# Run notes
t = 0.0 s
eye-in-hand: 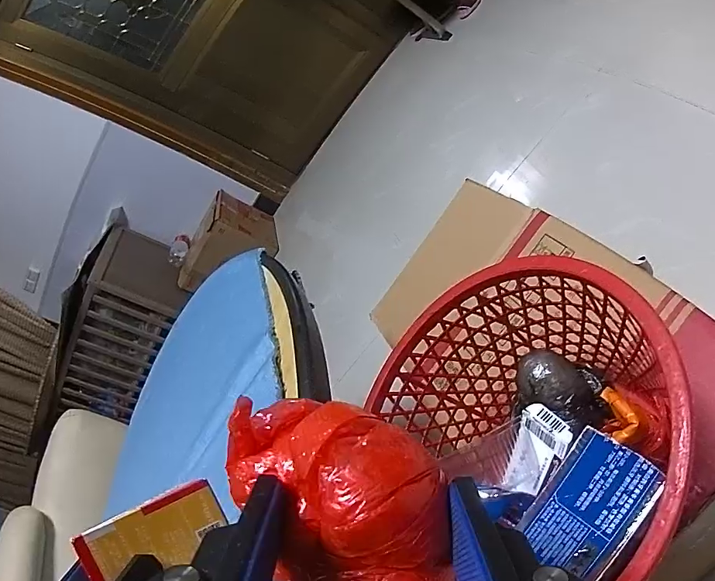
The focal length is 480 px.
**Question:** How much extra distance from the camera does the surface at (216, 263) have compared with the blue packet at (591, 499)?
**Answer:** 223.6cm behind.

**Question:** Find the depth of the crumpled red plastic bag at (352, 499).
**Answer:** The depth is 9.6cm.

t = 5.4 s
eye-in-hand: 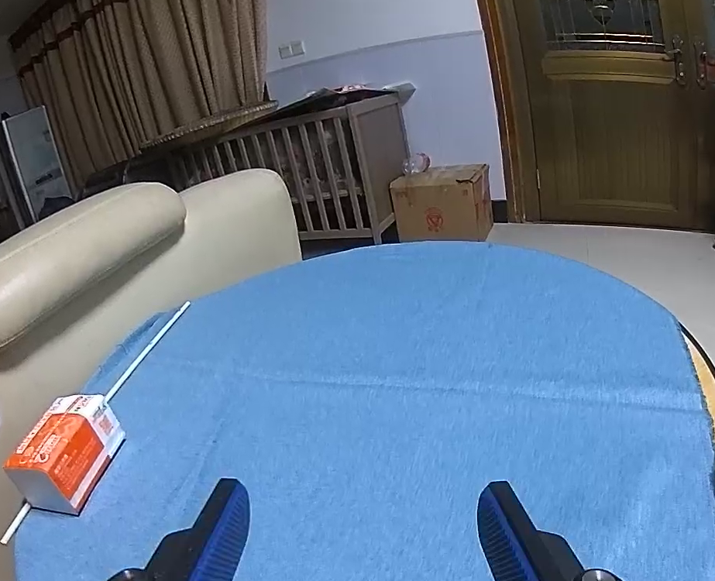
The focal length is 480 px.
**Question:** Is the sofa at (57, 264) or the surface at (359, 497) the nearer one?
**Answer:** The surface at (359, 497) sits closer.

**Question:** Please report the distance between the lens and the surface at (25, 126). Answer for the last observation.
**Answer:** About 348.2cm from the camera.

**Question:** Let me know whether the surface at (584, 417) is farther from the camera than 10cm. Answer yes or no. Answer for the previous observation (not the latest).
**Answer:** Yes

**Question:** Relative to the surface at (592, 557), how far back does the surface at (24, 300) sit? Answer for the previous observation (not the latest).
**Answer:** About 248.6cm further away.

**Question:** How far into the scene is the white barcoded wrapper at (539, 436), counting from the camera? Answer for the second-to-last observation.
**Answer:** Roughly 29.2cm from the viewpoint.

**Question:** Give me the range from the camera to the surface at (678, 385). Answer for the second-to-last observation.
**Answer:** Depth: 17.3cm.

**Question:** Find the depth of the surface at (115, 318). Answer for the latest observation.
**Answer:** I'd estimate 75.3cm.

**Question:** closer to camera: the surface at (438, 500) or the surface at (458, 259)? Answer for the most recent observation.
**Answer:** The nearer one is the surface at (438, 500).

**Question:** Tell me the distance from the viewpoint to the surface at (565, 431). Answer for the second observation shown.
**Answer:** Its depth is about 41.2cm.

